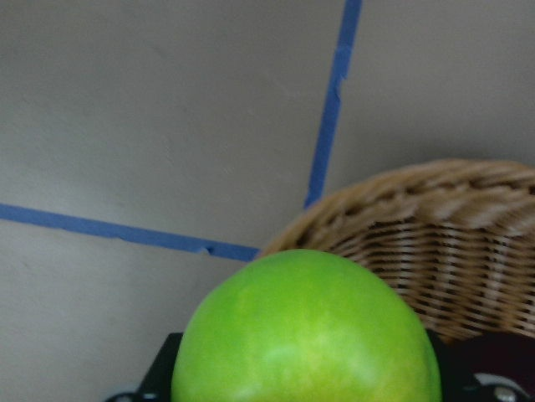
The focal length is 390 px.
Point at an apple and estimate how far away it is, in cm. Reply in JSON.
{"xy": [303, 326], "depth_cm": 13.1}
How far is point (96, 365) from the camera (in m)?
0.257
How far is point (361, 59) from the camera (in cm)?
23.3
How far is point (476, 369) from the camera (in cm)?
23.4
